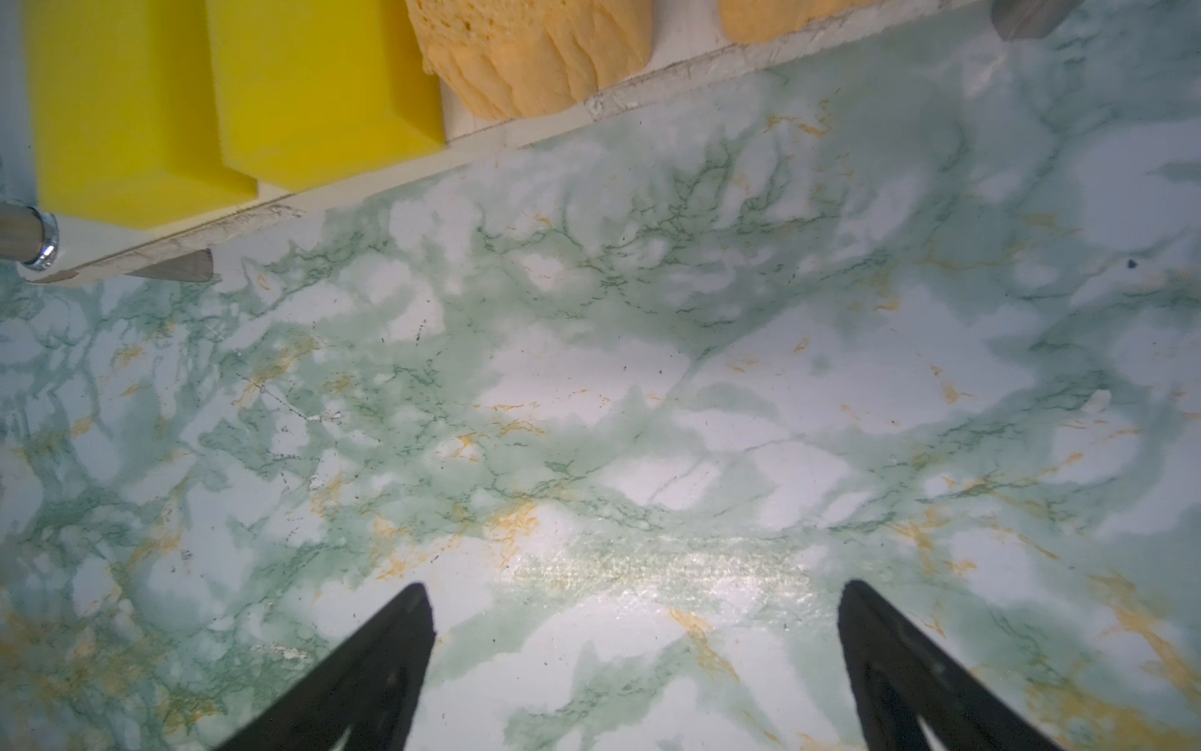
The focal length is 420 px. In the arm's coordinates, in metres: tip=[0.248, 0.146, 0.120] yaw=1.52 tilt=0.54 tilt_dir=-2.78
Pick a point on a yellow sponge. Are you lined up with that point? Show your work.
Yellow sponge: pixel (327, 95)
Spot straight below the gripper: (682, 480)
Offset right in the picture ≈ -0.104 m
Offset up in the picture ≈ 0.132 m
Picture right, in the arm's axes = (cos(yaw), sin(yaw)) = (cos(1.52), sin(1.52)) = (0.051, 0.999)
Picture up, in the arm's axes = (-sin(yaw), cos(yaw)) = (-0.999, 0.051)
Move = offset right × picture right + offset up × picture up = -0.104 × (0.051, 0.999) + 0.132 × (-0.999, 0.051) = (-0.137, -0.097) m
Goal = tip + move = (0.248, 0.146) + (-0.137, -0.097) = (0.111, 0.049) m
Length of the move = √((-0.137)² + (-0.097)²) = 0.168 m
Lined up (within 0.02 m)? 0.168 ≥ 0.02, so no
